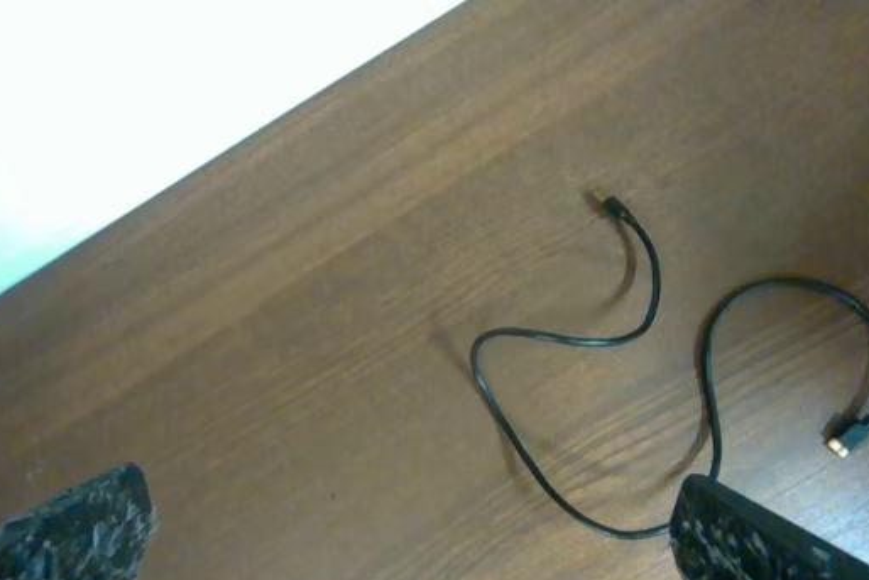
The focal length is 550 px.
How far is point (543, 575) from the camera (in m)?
0.409
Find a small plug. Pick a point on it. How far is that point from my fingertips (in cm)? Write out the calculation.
Where the fingertips would meet: at (416, 499), depth ≈ 9.5 cm
Small plug: at (854, 437), depth ≈ 39.2 cm
Forward = object depth − fingertip depth = 39.2 − 9.5 = 29.7 cm
Right of the fingertips ≈ 31.3 cm
Down from the fingertips ≈ 6.2 cm
Distance = √(forward² + right² + down²) = √(29.7² + 31.3² + 6.2²) = 43.6 cm
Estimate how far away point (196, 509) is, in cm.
45.3
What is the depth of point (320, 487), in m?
0.444
